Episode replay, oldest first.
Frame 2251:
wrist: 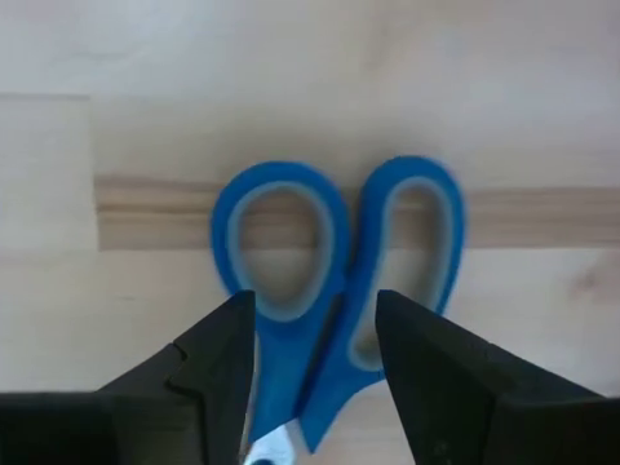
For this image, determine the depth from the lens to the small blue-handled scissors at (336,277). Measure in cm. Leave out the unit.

12.8

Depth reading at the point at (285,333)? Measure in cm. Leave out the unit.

12.8

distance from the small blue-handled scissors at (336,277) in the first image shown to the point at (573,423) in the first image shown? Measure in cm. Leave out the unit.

8.4

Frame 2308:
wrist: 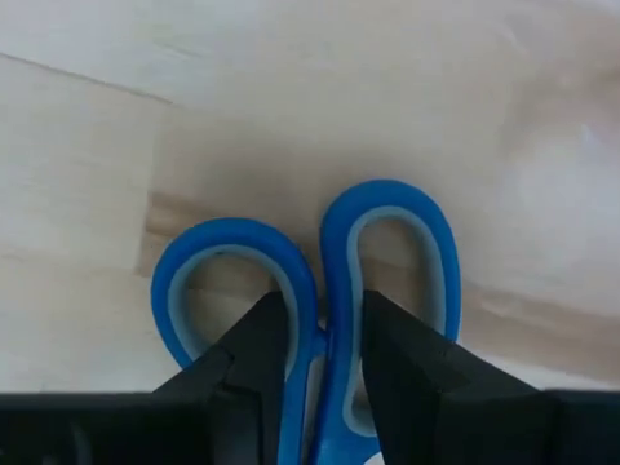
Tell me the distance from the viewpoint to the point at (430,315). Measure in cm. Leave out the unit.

10.5

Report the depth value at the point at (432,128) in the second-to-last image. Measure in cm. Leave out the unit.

12.9

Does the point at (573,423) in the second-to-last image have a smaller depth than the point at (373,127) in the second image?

Yes

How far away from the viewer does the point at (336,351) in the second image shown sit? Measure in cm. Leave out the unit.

10.0

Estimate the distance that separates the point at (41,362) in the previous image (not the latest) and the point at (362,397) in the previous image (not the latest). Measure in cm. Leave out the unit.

10.8

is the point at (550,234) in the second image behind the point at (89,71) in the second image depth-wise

Yes

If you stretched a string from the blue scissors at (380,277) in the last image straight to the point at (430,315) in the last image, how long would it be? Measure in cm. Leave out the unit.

1.5

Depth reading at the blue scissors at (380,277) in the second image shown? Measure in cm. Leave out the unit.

10.7

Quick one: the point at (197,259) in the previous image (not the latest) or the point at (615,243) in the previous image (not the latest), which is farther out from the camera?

point at (615,243) in the previous image (not the latest)

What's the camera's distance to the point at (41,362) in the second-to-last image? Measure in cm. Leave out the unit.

12.7

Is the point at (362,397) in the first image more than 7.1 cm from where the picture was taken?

Yes

